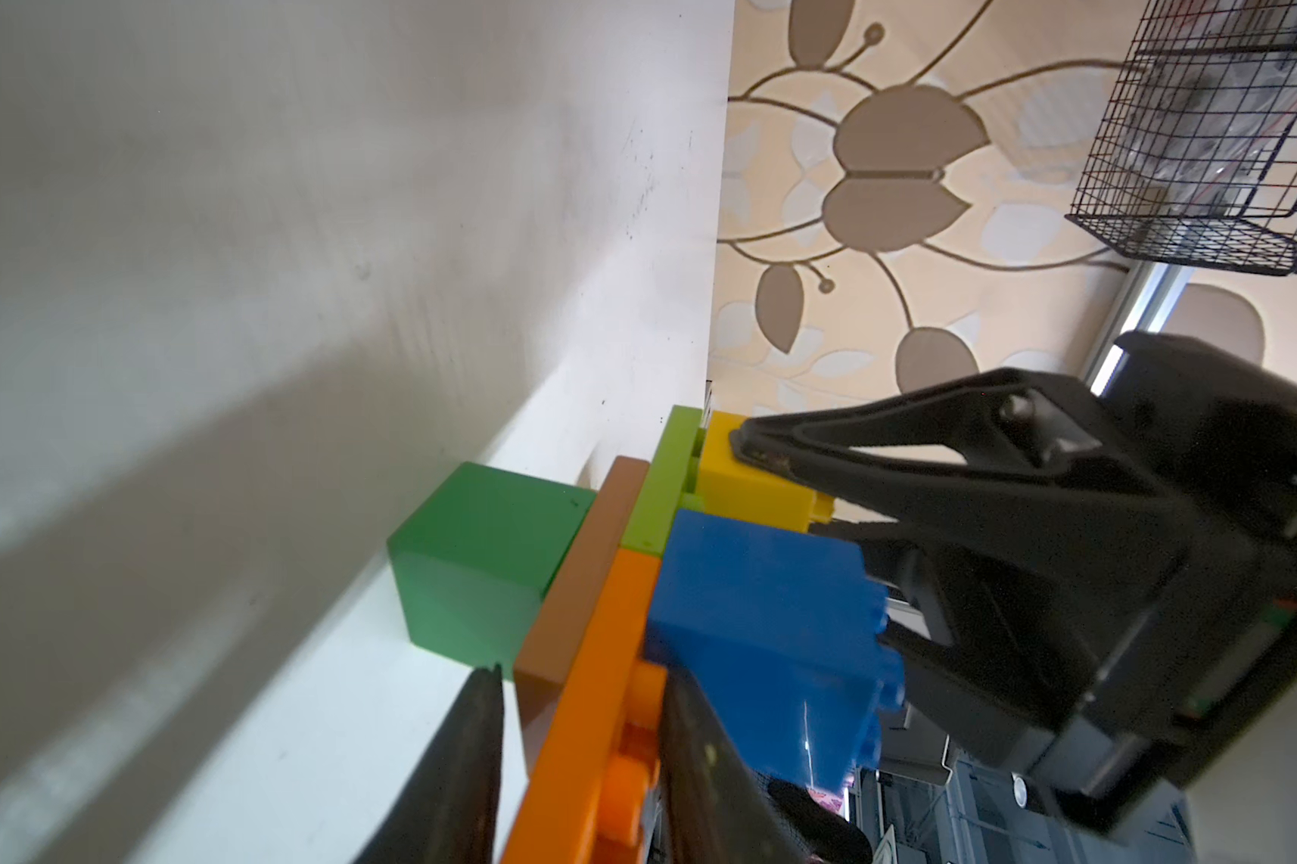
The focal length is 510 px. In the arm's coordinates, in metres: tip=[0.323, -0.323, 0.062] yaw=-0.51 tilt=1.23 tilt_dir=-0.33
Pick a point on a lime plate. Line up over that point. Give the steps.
Lime plate: pixel (667, 483)
Spot straight below the gripper: (376, 631)
Offset right in the image ≈ 0.045 m
Offset up in the image ≈ 0.022 m
Image right, in the arm's axes = (cos(yaw), sin(yaw)) = (cos(-0.51), sin(-0.51)) = (0.873, -0.488)
Image up, in the arm's axes = (-sin(yaw), cos(yaw)) = (0.488, 0.873)
Move = offset right × image right + offset up × image up = 0.045 × (0.873, -0.488) + 0.022 × (0.488, 0.873) = (0.050, -0.003) m
Goal = tip + move = (0.323, -0.323) + (0.050, -0.003) = (0.373, -0.326) m
Length of the move = √(0.050² + (-0.003)²) = 0.050 m
Already lined up (within 0.02 m)? 0.050 ≥ 0.02, so no
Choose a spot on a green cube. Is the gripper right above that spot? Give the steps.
Green cube: pixel (485, 554)
Spot straight below the gripper: (376, 631)
Offset right in the image ≈ 0.010 m
Offset up in the image ≈ 0.016 m
Image right, in the arm's axes = (cos(yaw), sin(yaw)) = (cos(-0.51), sin(-0.51)) = (0.873, -0.488)
Image up, in the arm's axes = (-sin(yaw), cos(yaw)) = (0.488, 0.873)
Move = offset right × image right + offset up × image up = 0.010 × (0.873, -0.488) + 0.016 × (0.488, 0.873) = (0.017, 0.009) m
Goal = tip + move = (0.323, -0.323) + (0.017, 0.009) = (0.340, -0.314) m
Length of the move = √(0.017² + 0.009²) = 0.019 m
Lined up (within 0.02 m)? 0.019 < 0.02, so yes
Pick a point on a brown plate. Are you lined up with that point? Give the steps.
Brown plate: pixel (580, 570)
Spot straight below the gripper: (376, 631)
Offset right in the image ≈ 0.013 m
Offset up in the image ≈ 0.016 m
Image right, in the arm's axes = (cos(yaw), sin(yaw)) = (cos(-0.51), sin(-0.51)) = (0.873, -0.488)
Image up, in the arm's axes = (-sin(yaw), cos(yaw)) = (0.488, 0.873)
Move = offset right × image right + offset up × image up = 0.013 × (0.873, -0.488) + 0.016 × (0.488, 0.873) = (0.019, 0.008) m
Goal = tip + move = (0.323, -0.323) + (0.019, 0.008) = (0.342, -0.315) m
Length of the move = √(0.019² + 0.008²) = 0.021 m
Lined up (within 0.02 m)? 0.021 ≥ 0.02, so no
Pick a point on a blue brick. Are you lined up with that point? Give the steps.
Blue brick: pixel (761, 624)
Spot straight below the gripper: (376, 631)
Offset right in the image ≈ 0.010 m
Offset up in the image ≈ 0.015 m
Image right, in the arm's axes = (cos(yaw), sin(yaw)) = (cos(-0.51), sin(-0.51)) = (0.873, -0.488)
Image up, in the arm's axes = (-sin(yaw), cos(yaw)) = (0.488, 0.873)
Move = offset right × image right + offset up × image up = 0.010 × (0.873, -0.488) + 0.015 × (0.488, 0.873) = (0.016, 0.008) m
Goal = tip + move = (0.323, -0.323) + (0.016, 0.008) = (0.339, -0.315) m
Length of the move = √(0.016² + 0.008²) = 0.018 m
Lined up (within 0.02 m)? 0.018 < 0.02, so yes
